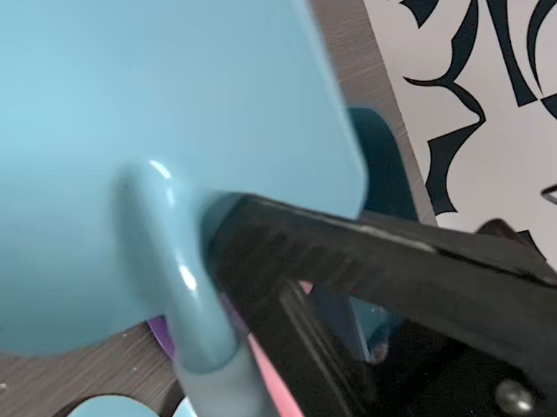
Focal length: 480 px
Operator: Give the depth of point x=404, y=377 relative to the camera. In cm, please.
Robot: 11 centimeters.
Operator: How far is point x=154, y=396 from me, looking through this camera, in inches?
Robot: 11 inches.
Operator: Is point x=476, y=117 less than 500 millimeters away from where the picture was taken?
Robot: No.
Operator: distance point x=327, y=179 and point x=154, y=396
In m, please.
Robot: 0.23 meters.
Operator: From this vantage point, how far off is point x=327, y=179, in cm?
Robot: 9 centimeters.
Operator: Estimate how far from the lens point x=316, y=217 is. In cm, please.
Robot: 9 centimeters.
